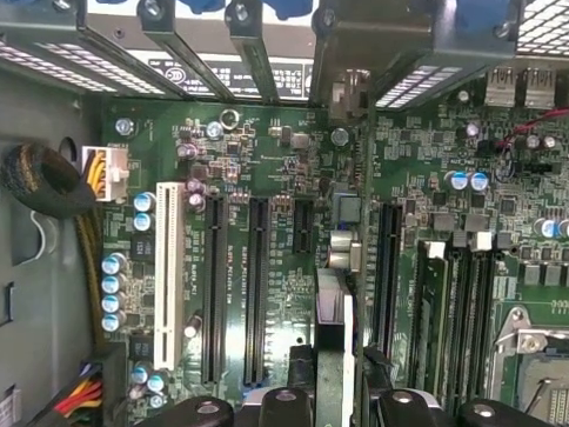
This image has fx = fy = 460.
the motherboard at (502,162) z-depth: 21cm
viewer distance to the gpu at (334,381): 13cm
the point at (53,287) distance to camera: 20cm
